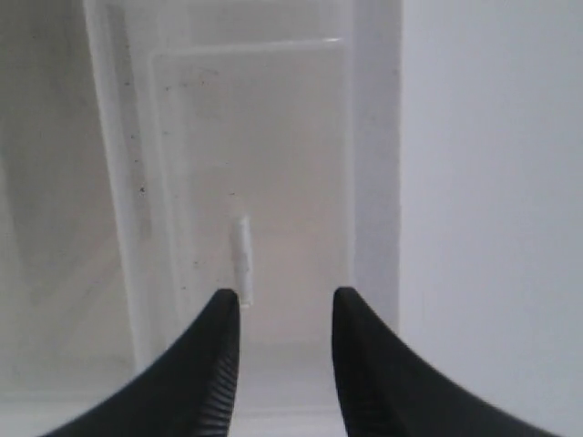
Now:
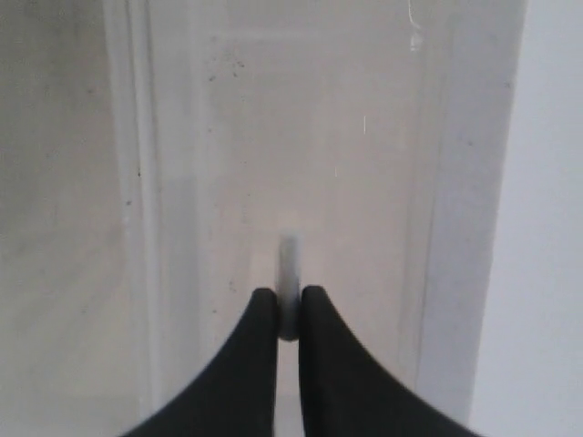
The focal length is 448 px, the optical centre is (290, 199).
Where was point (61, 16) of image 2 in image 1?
[57, 38]
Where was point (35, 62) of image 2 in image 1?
[36, 78]
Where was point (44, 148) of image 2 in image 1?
[46, 152]
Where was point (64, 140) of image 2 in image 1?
[63, 144]
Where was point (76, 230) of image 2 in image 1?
[77, 222]
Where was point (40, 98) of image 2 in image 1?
[41, 108]
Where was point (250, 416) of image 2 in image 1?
on the gripper
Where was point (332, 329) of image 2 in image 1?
on the gripper
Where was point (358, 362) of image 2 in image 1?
on the gripper
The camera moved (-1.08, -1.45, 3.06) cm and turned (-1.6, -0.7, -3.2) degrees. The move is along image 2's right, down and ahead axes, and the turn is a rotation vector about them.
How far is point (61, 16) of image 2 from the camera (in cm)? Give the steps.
Match in image 1: (57, 38)
Lens distortion: small
Corrected for the turn = (57, 38) rotated by (1.6, 0.7, 3.2) degrees = (71, 12)
Shift in x = 71 − 61 = 10 px
Pixels from centre = 71 − 290 = -219 px
Depth = (focal length × move right − pixels from centre × move ahead) / shift = (448 × (-1.08) − (-219) × 3.06) / 10 = (-483.84 − (-670.14)) / 10 = 186.3 / 10 = 18.6 cm
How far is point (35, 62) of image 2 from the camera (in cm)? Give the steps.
Match in image 1: (36, 78)
Lens distortion: small
Corrected for the turn = (36, 78) rotated by (1.6, 0.7, 3.2) degrees = (49, 51)
Shift in x = 49 − 35 = 14 px
Pixels from centre = 49 − 290 = -241 px
Depth = (focal length × move right − pixels from centre × move ahead) / shift = (448 × (-1.08) − (-241) × 3.06) / 14 = (-483.84 − (-737.46)) / 14 = 253.62 / 14 = 18.1 cm
